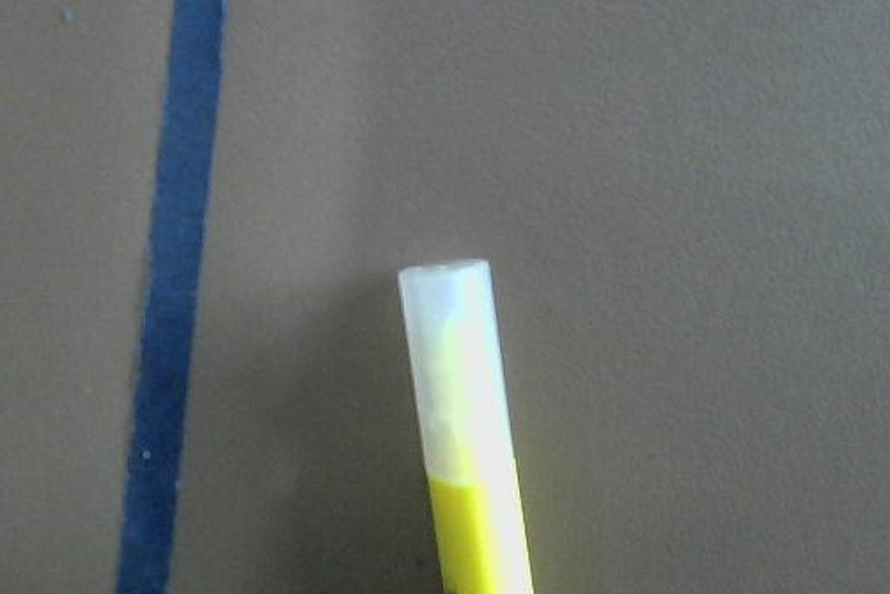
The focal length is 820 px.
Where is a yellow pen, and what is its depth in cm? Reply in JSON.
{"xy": [447, 298], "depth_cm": 13.8}
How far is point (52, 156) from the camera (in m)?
0.15
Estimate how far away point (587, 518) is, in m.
0.15
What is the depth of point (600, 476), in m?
0.15
